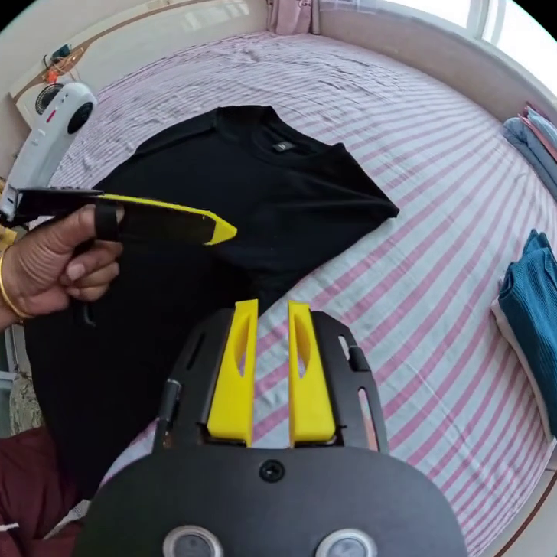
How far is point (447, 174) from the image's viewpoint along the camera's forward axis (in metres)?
0.43

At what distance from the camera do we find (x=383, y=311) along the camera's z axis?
29.3 cm

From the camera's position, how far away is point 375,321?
11.34 inches

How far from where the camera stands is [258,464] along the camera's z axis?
41mm

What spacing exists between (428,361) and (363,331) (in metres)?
0.12

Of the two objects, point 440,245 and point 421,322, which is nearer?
point 421,322

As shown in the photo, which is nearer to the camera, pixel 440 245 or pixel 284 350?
pixel 284 350

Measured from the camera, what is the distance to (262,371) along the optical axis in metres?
0.27

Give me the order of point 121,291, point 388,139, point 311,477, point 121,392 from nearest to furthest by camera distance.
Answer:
1. point 311,477
2. point 121,392
3. point 121,291
4. point 388,139

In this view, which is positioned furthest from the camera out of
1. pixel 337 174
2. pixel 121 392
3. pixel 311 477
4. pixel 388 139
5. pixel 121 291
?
pixel 388 139

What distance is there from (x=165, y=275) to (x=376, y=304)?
1.119 feet

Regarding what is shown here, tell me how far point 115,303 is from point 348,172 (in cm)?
50.1

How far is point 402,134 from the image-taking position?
49.4 cm

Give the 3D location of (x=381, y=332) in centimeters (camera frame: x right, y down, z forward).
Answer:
(14.9, 7.4, 28.1)

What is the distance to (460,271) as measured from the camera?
320 mm

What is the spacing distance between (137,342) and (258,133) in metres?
0.54

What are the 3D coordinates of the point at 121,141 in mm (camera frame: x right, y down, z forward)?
(-572, -531, 578)

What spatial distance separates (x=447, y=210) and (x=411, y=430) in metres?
0.44

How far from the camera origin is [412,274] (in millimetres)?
317

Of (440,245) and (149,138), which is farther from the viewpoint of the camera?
(149,138)

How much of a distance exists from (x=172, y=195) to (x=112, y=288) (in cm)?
22.3

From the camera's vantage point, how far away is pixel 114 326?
0.30m

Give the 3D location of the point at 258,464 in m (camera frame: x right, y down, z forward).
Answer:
(-0.005, 0.047, 0.041)
